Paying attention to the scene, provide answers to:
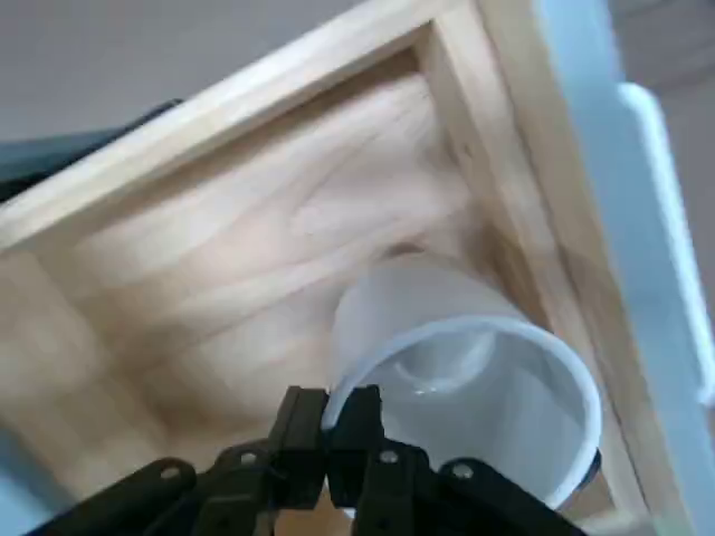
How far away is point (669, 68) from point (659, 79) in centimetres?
1.1

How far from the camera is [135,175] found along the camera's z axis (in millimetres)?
172

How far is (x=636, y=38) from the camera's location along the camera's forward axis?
375mm

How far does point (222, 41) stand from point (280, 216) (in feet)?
0.722

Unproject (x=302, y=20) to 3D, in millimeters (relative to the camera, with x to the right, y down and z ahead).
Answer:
(-51, -220, 374)

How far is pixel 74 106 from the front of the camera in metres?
0.404

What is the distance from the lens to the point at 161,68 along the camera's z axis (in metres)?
0.391

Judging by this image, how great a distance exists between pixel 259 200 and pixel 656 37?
37.6cm

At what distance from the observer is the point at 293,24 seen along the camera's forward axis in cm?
37.5

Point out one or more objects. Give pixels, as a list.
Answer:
- white cup (469, 379)

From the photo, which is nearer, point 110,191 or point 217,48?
point 110,191

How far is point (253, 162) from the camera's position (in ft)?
0.823

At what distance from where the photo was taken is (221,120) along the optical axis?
0.530 ft

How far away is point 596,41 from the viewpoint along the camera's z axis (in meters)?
0.116

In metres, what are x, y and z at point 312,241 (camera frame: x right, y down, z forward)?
(-0.030, -0.019, 0.271)

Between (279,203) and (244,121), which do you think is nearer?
(244,121)

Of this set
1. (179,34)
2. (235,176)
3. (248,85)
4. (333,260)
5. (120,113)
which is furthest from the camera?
(120,113)

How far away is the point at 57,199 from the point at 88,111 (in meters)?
0.296
